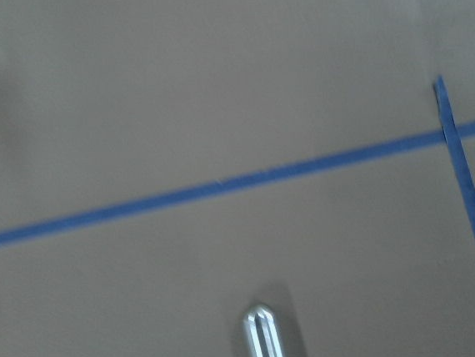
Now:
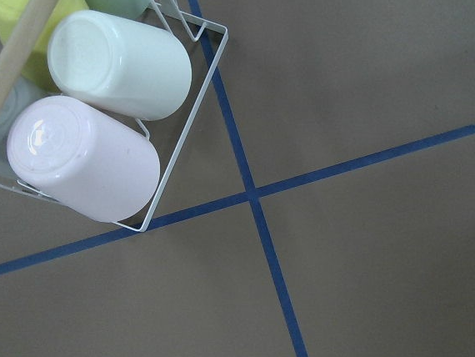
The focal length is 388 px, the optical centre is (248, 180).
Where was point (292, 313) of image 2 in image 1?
out of view
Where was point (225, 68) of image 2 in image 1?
out of view
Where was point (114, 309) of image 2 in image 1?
out of view
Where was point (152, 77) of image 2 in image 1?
out of view
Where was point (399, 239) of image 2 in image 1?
[93, 334]
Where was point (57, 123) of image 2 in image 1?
out of view
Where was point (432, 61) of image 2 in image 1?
[183, 85]
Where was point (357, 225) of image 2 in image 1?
[43, 309]
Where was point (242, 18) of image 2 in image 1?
out of view
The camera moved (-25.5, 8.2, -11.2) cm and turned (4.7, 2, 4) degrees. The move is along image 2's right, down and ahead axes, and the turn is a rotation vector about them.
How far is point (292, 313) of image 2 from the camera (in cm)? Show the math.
Same point in image 1: out of view, so can't triangulate
Depth by eye ≈ 36.1 cm
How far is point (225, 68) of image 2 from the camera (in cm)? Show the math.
Same point in image 1: out of view, so can't triangulate
Depth by eye ≈ 41.0 cm
